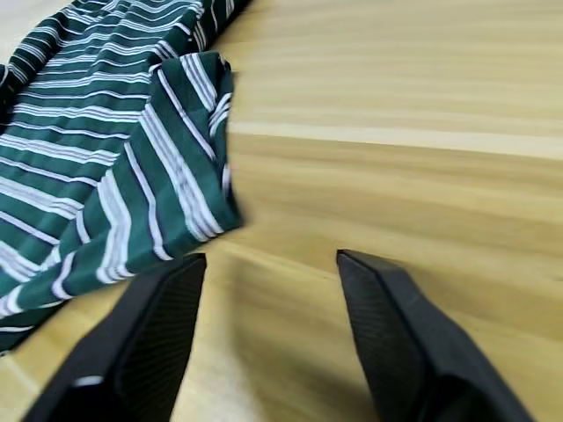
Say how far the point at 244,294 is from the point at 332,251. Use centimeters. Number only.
4

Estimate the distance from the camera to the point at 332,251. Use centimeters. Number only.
11

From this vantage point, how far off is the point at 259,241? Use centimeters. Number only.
12

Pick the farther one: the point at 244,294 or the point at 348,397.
point at 244,294

